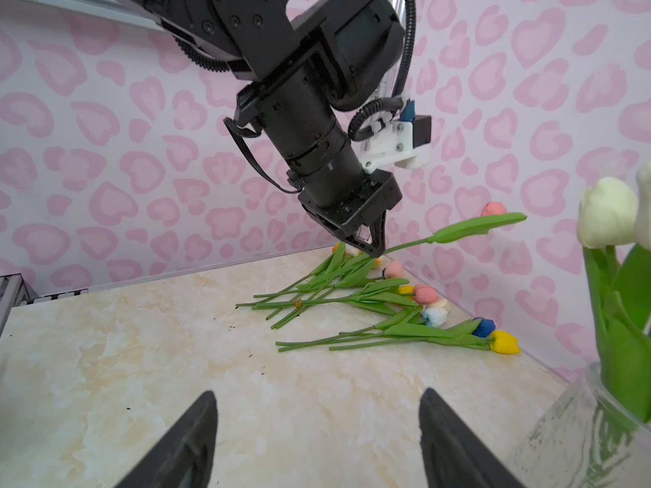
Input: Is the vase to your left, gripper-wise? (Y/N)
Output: N.
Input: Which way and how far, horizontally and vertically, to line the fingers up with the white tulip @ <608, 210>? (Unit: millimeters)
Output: 185 right and 27 up
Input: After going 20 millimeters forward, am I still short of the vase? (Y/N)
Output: Y.
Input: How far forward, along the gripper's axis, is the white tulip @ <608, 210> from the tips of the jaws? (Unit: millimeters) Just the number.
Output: 103
